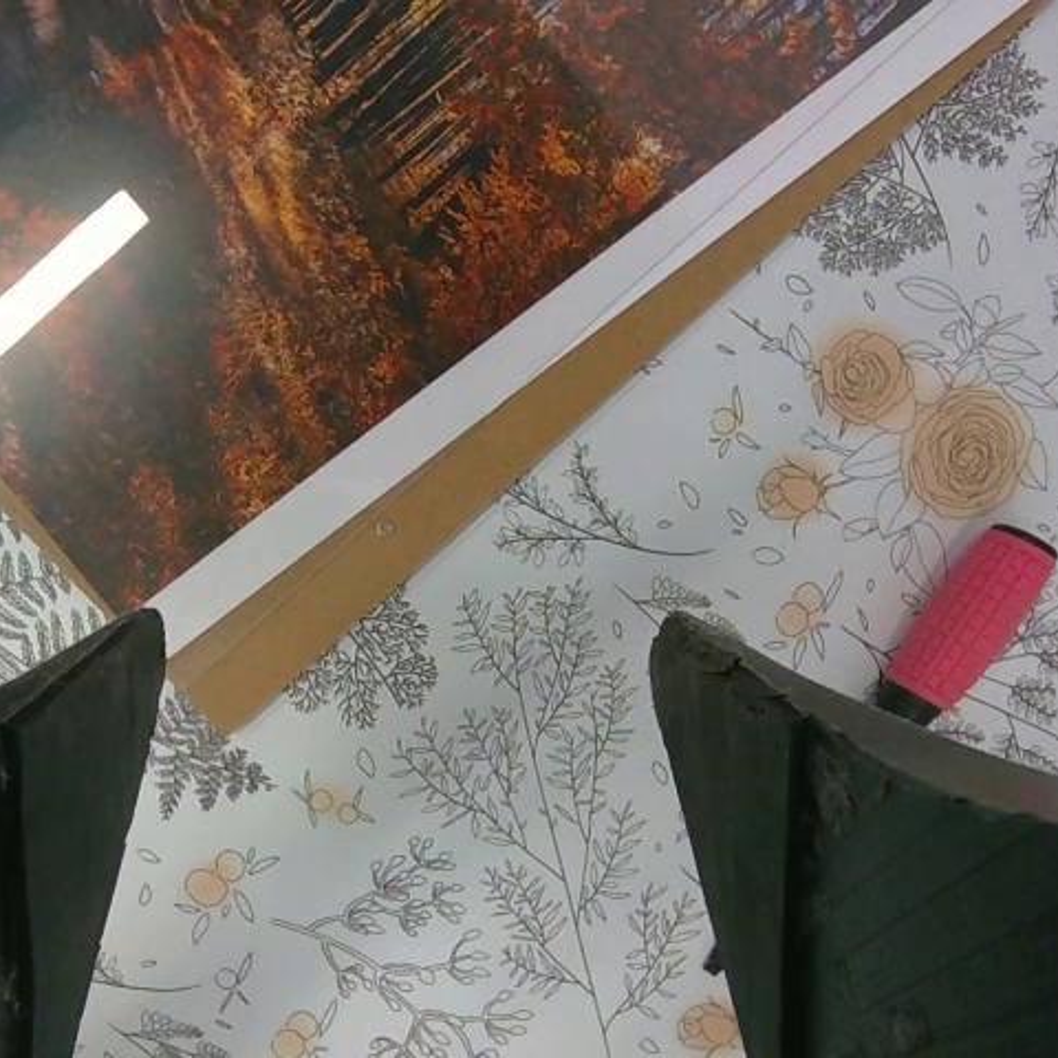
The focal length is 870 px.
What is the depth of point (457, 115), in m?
0.230
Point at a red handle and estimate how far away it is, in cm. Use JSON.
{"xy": [977, 611], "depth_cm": 24.4}
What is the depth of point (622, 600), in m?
0.255
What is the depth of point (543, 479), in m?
0.249
